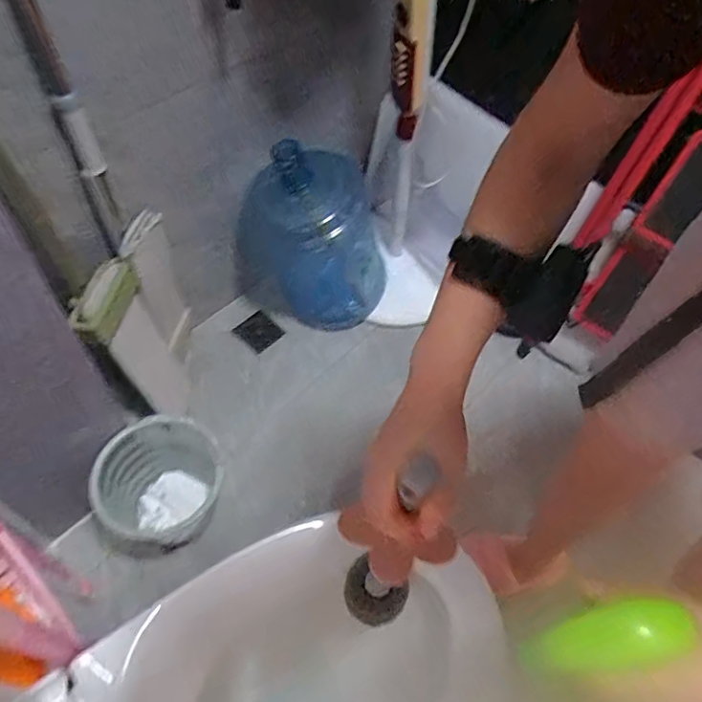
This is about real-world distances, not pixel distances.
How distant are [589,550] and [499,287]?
841 mm

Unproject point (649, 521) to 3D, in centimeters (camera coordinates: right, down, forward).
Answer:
(57.2, 32.7, 107.0)

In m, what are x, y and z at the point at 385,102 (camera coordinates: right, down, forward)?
(0.087, -0.621, 1.399)

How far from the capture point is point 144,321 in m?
1.17

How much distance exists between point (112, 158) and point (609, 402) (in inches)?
32.13

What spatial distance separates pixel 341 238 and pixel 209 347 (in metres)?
0.45

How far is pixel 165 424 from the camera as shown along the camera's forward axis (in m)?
1.09

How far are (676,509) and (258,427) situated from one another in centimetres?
86.0

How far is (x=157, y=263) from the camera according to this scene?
3.706 feet

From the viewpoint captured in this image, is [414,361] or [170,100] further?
[170,100]

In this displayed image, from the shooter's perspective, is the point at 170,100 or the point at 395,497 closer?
the point at 395,497

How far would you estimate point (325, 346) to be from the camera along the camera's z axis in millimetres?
1429

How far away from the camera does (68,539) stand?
109.6 centimetres

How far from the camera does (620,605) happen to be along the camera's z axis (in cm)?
32.7

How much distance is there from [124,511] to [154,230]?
0.55 meters

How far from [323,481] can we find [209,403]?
315mm

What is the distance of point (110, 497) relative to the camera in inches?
41.86

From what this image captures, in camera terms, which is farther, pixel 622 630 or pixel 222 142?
pixel 222 142

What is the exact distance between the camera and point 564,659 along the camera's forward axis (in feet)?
1.04

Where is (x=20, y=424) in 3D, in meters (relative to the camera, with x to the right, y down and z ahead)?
(-0.527, 0.117, 0.891)

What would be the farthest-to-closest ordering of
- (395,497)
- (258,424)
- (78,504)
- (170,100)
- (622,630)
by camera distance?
(258,424), (78,504), (170,100), (395,497), (622,630)

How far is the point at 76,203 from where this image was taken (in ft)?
2.97

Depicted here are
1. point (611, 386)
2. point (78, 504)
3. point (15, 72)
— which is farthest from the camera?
point (78, 504)
